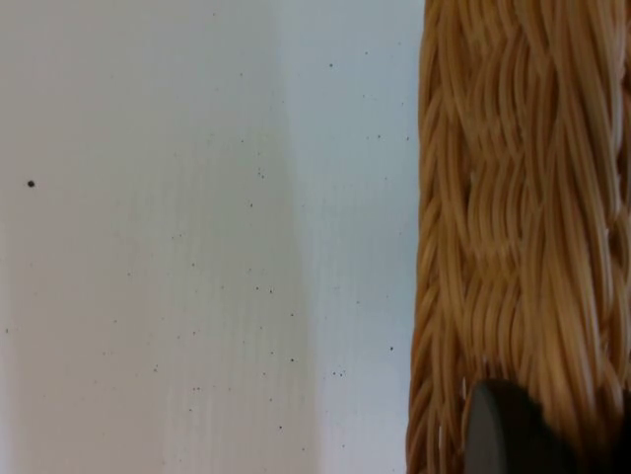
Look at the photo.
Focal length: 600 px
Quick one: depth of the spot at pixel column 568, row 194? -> 92 mm.
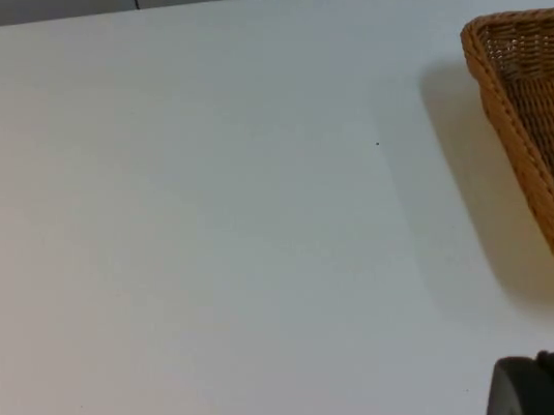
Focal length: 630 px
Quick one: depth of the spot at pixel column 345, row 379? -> 425 mm.
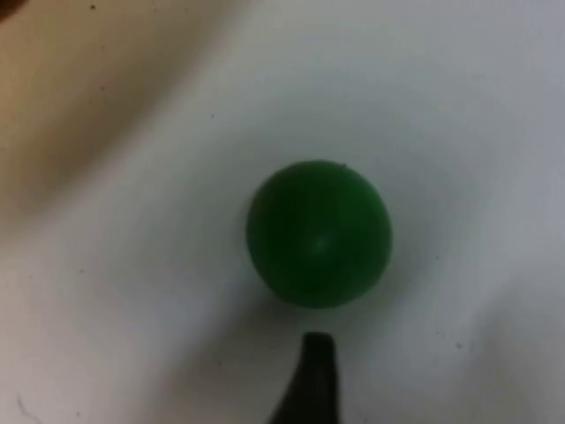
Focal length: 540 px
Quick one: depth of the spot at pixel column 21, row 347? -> 166 mm.
